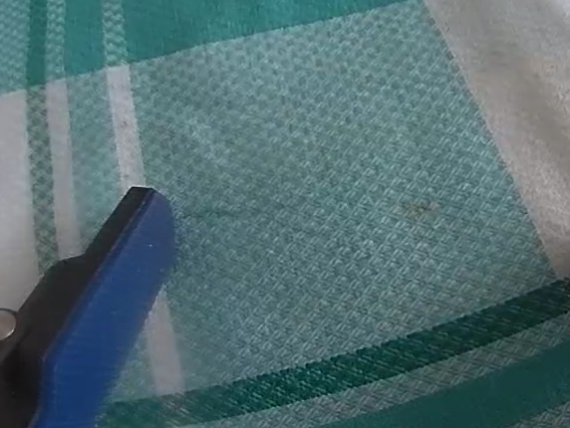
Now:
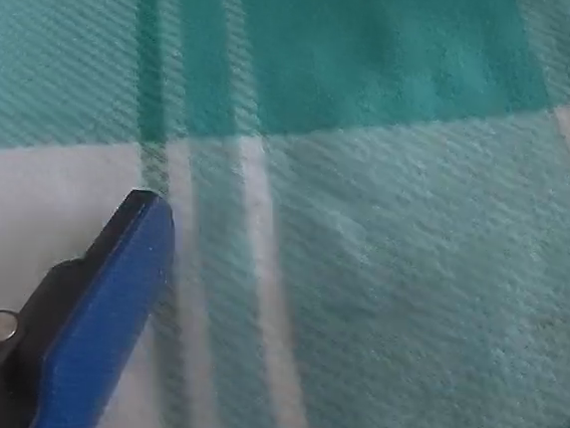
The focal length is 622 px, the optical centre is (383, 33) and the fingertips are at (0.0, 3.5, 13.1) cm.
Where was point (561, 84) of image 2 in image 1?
out of view
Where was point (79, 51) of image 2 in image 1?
out of view
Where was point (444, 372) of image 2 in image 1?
[308, 267]
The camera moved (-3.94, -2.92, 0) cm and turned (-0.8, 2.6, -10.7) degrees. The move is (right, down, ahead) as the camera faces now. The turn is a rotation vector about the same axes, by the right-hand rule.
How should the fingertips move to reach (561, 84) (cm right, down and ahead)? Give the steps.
In image 1: out of view, so can't triangulate
Depth ≈ 15.6 cm
Right of the camera = (x - centre x) · depth / focal length = (561 - 383) · 15.6 / 622 = 4.5 cm
Down from the camera = (y - centre y) · depth / focal length = (84 - 33) · 15.6 / 622 = 1.3 cm
Offset = (right, down, depth) - fingertips = (4.5, 1.3, 15.6) - (0.0, 3.5, 13.1) = (4.5, -2.2, 2.5) cm
Would closing now pinch that exact spot? no
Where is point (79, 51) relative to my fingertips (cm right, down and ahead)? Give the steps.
In image 1: out of view, so can't triangulate
Depth ≈ 14.0 cm
Right of the camera ≈ -7.5 cm
Down from the camera ≈ 0.5 cm
Offset = (right, down, depth) - fingertips = (-7.5, 0.5, 14.0) - (0.0, 3.5, 13.1) = (-7.5, -3.0, 0.9) cm
Would closing now pinch that exact spot? no
